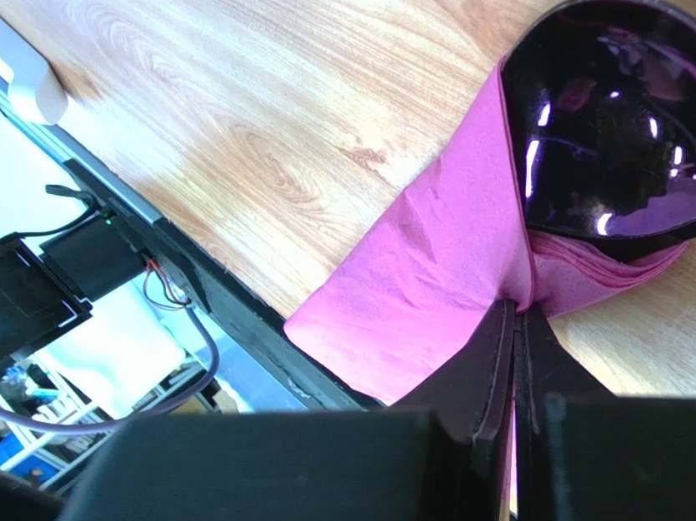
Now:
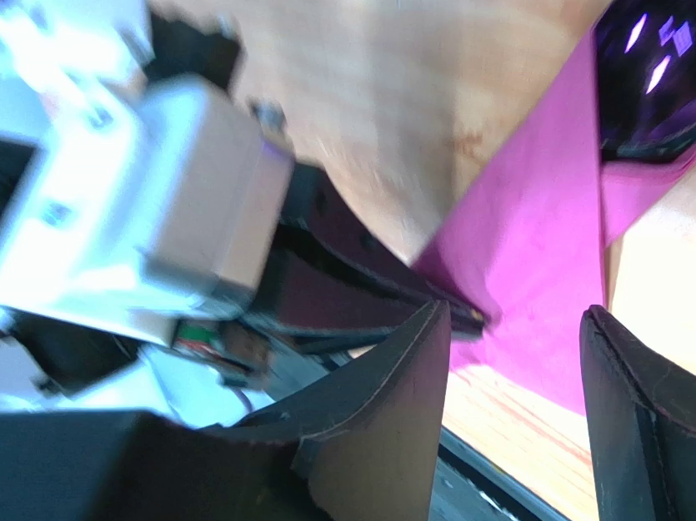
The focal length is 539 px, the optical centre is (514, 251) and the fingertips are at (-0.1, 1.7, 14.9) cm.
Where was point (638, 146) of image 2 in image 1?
[583, 229]
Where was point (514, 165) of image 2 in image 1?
[423, 213]
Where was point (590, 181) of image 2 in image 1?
[515, 252]
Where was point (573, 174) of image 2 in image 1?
[493, 241]
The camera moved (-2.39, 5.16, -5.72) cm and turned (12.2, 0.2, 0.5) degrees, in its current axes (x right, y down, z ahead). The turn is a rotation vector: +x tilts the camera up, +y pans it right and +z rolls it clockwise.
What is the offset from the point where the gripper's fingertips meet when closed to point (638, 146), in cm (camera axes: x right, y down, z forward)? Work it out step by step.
Match in image 1: (583, 229)
Lens distortion: small
Without the rotation = (583, 229) rotated by (-12.2, -0.2, -0.5) degrees = (582, 344)
Disparity in y = 344 - 146 = 198 px
Pixels from centre = 344 - 251 = 93 px
Depth = (focal length × move down - pixels from centre × move ahead) / disparity = (539 × 5.16 - 93 × (-5.72)) / 198 = (2781.24 - (-531.96)) / 198 = 3313.2 / 198 = 16.7 cm
Right of the camera = (x - centre x) × depth / focal length = (638 - 514) × 16.7 / 539 = 3.8 cm
Down from the camera = (y - centre y) × depth / focal length = (146 - 251) × 16.7 / 539 = -3.3 cm
Offset = (right, down, depth) - fingertips = (3.8, -3.3, 16.7) - (-0.1, 1.7, 14.9) = (3.9, -5.0, 1.8) cm
If I closed now, would that point be between the fingertips? no
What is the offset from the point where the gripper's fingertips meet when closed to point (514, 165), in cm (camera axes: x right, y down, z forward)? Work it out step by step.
Match in image 1: (423, 213)
Lens distortion: small
Without the rotation = (423, 213) rotated by (-12.2, -0.2, -0.5) degrees = (421, 329)
Disparity in y = 329 - 165 = 164 px
Pixels from centre = 329 - 251 = 78 px
Depth = (focal length × move down - pixels from centre × move ahead) / disparity = (539 × 5.16 - 78 × (-5.72)) / 164 = (2781.24 - (-446.16)) / 164 = 3227.4 / 164 = 19.7 cm
Right of the camera = (x - centre x) × depth / focal length = (514 - 514) × 19.7 / 539 = 0.0 cm
Down from the camera = (y - centre y) × depth / focal length = (165 - 251) × 19.7 / 539 = -3.1 cm
Offset = (right, down, depth) - fingertips = (0.0, -3.1, 19.7) - (-0.1, 1.7, 14.9) = (0.1, -4.8, 4.8) cm
If I closed now, would that point be between the fingertips? no
